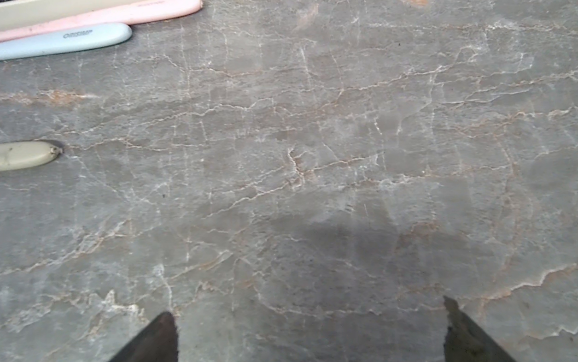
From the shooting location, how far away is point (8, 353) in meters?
0.162

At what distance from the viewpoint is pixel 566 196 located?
157 millimetres

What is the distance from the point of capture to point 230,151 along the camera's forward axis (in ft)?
0.595

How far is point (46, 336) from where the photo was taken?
162 mm

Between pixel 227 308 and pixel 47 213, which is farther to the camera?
pixel 47 213

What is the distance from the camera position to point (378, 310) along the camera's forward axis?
0.495 feet

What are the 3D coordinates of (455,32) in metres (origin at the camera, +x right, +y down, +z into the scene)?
(0.110, -0.092, 0.192)

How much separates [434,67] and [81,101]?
0.731 ft

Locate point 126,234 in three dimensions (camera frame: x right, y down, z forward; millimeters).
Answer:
(-86, 25, 173)

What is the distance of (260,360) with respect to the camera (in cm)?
15.0

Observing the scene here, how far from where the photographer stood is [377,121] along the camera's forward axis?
179 mm

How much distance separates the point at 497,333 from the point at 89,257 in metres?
0.204

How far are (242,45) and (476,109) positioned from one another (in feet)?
0.498

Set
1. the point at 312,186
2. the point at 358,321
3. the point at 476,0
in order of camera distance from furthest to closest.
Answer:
the point at 476,0 → the point at 312,186 → the point at 358,321

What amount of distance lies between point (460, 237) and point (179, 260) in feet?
0.475

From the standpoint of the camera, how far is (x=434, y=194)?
0.164m

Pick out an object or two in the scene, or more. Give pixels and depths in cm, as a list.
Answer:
- pink toothbrush (132, 9): 20.8 cm
- pale-blue toothbrush (7, 47): 20.8 cm

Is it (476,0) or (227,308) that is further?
(476,0)
